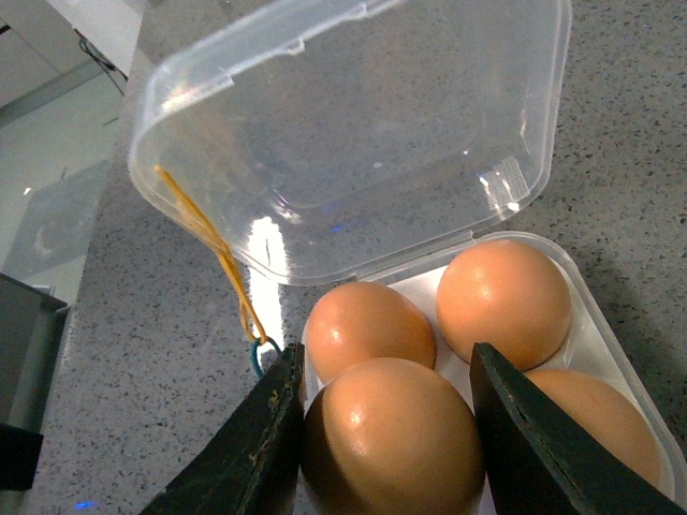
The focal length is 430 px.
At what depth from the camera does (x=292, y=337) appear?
0.692ft

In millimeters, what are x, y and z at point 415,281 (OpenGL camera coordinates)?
(26, -7, -157)

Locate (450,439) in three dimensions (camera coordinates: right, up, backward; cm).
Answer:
(1.9, -3.2, -7.8)

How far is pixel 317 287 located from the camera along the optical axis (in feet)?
0.732

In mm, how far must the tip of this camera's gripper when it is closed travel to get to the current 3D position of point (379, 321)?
30

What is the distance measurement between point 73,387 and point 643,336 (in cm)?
28.7

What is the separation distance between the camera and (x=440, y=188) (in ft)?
0.741

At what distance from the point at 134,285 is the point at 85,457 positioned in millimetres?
102

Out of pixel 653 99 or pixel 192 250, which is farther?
pixel 192 250

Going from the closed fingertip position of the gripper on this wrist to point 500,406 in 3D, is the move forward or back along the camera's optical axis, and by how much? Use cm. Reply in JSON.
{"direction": "back", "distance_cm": 2.2}

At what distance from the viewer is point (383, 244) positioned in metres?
0.221

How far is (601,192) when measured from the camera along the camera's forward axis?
186mm

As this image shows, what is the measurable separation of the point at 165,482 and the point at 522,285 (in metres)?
0.179

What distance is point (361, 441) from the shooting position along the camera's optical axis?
78mm

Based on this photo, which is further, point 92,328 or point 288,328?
point 92,328

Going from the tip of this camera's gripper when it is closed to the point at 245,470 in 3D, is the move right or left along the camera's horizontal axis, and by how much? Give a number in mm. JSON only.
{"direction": "left", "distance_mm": 22}

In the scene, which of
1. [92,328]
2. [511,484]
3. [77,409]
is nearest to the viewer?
[511,484]

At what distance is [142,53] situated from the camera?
0.484 metres

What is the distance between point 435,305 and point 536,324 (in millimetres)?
35

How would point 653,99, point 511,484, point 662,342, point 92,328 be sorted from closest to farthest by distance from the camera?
1. point 511,484
2. point 662,342
3. point 653,99
4. point 92,328

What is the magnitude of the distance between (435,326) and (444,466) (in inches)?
2.87

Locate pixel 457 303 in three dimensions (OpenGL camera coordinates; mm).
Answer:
(34, -12, -129)

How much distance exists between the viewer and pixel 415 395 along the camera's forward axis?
0.269 ft

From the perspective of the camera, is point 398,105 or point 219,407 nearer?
point 219,407

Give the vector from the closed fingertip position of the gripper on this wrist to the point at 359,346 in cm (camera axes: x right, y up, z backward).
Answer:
(-0.4, -0.2, -2.5)

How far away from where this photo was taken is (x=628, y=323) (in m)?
0.156

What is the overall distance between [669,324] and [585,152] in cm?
8.8
